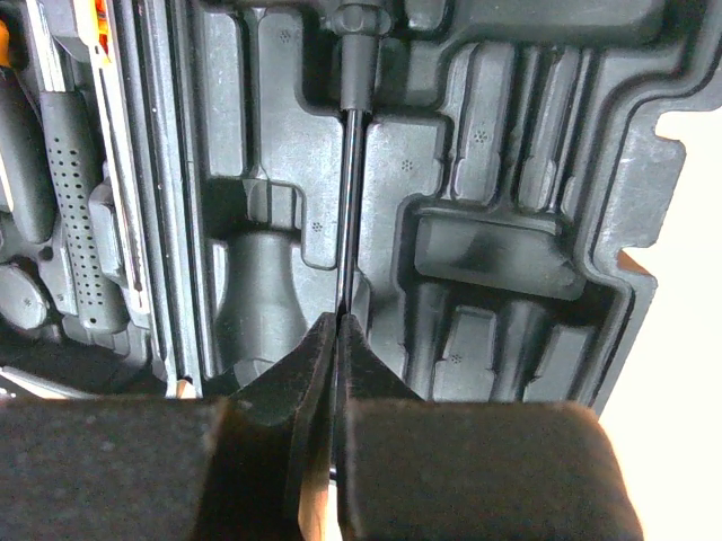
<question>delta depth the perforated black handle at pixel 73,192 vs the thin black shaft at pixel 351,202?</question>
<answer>Approx. 4.0 cm.</answer>
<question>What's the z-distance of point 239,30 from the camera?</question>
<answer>Approx. 12.8 cm.</answer>
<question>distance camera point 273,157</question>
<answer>Approx. 13.9 cm.</answer>
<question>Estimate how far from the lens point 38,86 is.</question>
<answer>Approx. 15.9 cm.</answer>
